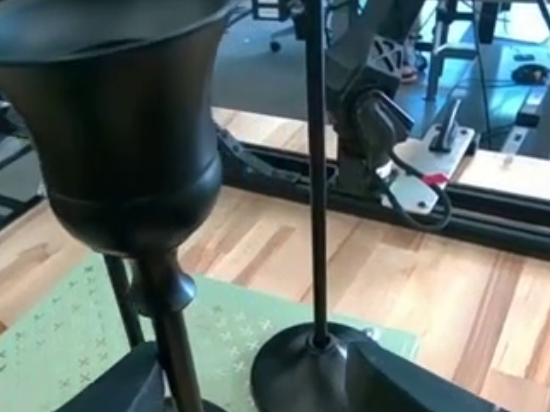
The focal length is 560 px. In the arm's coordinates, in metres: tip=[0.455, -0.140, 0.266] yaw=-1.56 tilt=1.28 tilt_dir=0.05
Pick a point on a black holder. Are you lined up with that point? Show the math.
Black holder: at (298, 368)
Spot straight below the gripper: (267, 371)
Offset right in the picture ≈ 0.015 m
Offset up in the picture ≈ 0.101 m
Picture right, in the arm's axes = (cos(yaw), sin(yaw)) = (cos(-1.56), sin(-1.56)) = (0.011, -1.000)
Picture up, in the arm's axes = (-sin(yaw), cos(yaw)) = (1.000, 0.011)
Move = offset right × picture right + offset up × picture up = 0.015 × (0.011, -1.000) + 0.101 × (1.000, 0.011) = (0.101, -0.014) m
Goal = tip + move = (0.455, -0.140) + (0.101, -0.014) = (0.556, -0.154) m
Length of the move = √(0.101² + (-0.014)²) = 0.102 m
Lined up (within 0.02 m)? 0.102 ≥ 0.02, so no
